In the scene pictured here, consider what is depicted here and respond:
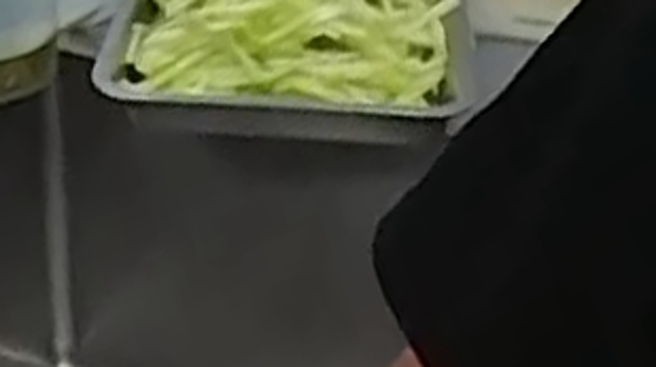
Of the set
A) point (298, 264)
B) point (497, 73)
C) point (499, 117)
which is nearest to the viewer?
point (499, 117)

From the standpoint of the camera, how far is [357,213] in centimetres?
123.9

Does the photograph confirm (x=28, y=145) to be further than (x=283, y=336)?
No

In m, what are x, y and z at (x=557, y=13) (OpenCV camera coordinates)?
(0.196, -0.145, 1.187)

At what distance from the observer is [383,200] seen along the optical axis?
48.97 inches

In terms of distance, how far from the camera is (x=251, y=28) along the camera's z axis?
1.075m

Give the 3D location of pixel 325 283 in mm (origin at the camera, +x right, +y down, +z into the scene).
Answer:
(-2, 93, 1283)

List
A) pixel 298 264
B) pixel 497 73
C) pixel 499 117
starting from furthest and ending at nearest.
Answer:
pixel 298 264 → pixel 497 73 → pixel 499 117

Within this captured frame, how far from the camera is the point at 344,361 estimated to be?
134.9 cm

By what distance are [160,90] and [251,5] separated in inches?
4.04

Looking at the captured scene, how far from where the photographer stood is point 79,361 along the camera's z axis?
131.3 cm

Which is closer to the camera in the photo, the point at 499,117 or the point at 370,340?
the point at 499,117

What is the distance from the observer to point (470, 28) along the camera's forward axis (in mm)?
1158

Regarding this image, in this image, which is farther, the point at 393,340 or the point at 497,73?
the point at 393,340

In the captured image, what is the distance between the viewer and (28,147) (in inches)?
45.89

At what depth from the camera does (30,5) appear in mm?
1077

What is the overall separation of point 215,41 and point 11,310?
467 millimetres

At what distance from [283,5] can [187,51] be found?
0.272ft

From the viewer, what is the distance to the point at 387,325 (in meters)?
1.303

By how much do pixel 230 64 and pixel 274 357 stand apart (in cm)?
38.2

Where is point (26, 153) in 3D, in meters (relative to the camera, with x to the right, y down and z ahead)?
(-0.259, -0.026, 1.173)

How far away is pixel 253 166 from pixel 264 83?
13.4 centimetres

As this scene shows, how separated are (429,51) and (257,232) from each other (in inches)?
9.28
